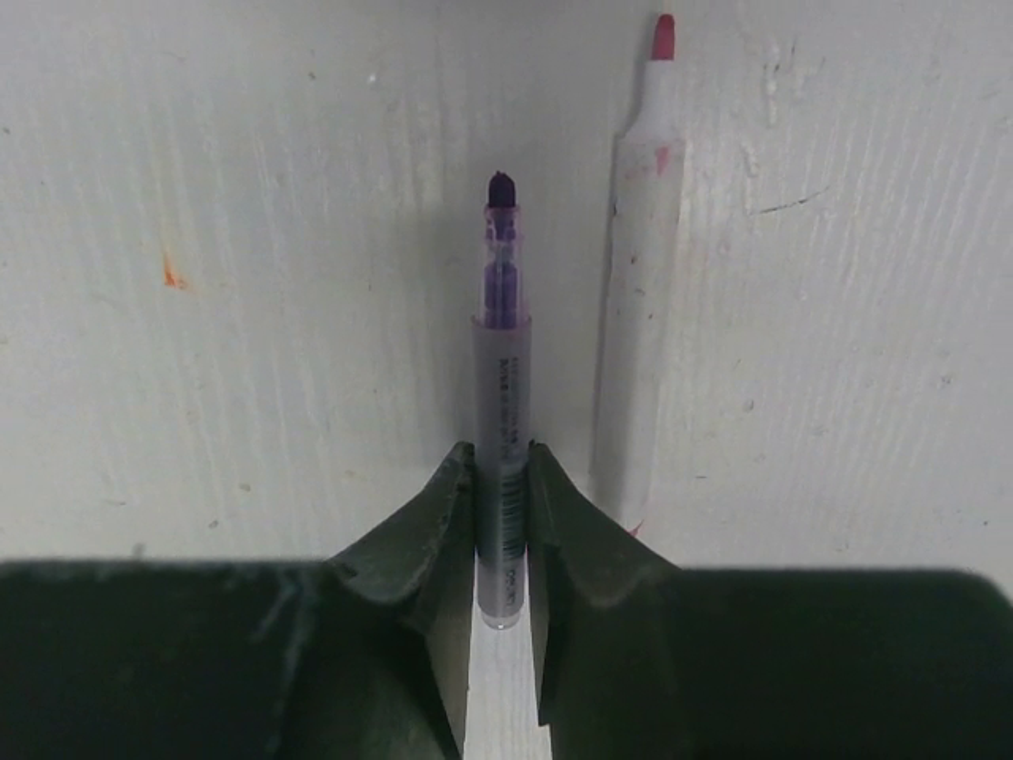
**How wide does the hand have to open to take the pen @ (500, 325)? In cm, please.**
1.0

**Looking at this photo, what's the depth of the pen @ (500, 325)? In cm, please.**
12.0

